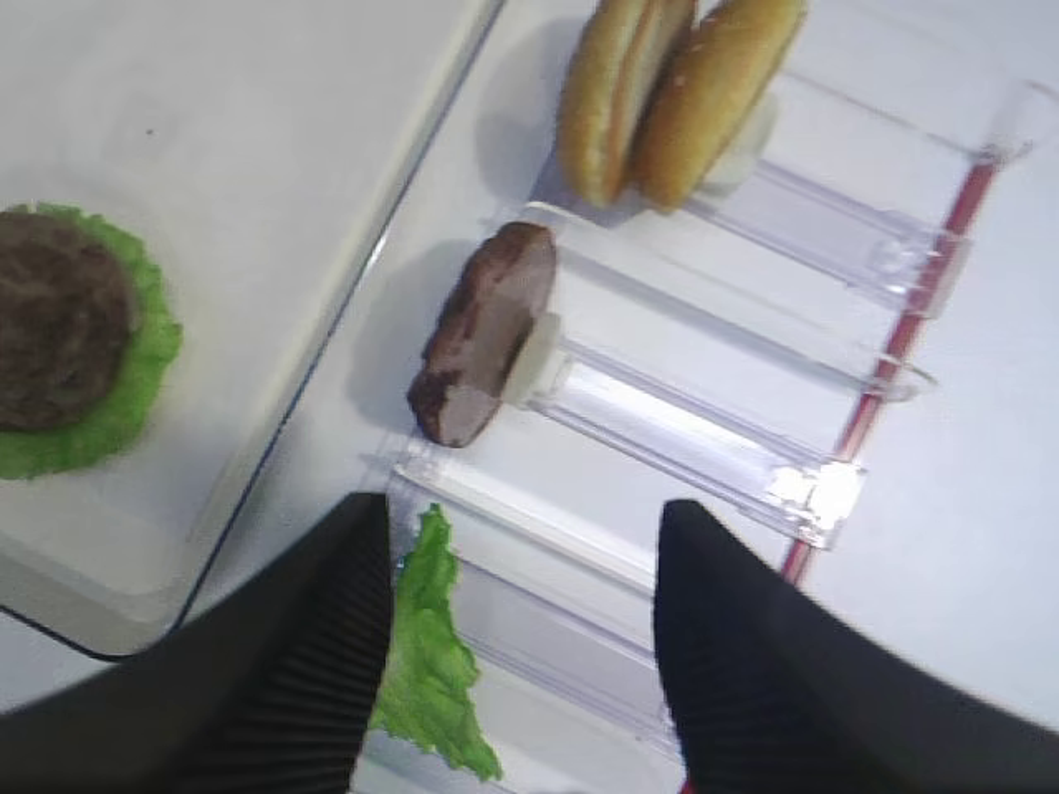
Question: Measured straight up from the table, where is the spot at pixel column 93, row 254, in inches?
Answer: 1.6 inches.

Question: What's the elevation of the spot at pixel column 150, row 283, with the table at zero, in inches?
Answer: 0.7 inches.

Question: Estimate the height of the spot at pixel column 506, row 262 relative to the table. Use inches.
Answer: 3.3 inches.

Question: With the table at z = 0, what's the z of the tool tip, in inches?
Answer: 9.2 inches.

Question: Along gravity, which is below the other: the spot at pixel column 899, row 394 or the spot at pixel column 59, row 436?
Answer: The spot at pixel column 899, row 394.

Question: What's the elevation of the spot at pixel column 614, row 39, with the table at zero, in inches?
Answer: 3.7 inches.

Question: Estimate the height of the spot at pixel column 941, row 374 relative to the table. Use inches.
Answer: 0.0 inches.

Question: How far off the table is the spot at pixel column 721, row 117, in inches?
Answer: 3.5 inches.

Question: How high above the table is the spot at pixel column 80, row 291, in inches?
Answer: 1.6 inches.

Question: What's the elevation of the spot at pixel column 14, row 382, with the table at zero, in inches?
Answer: 1.6 inches.

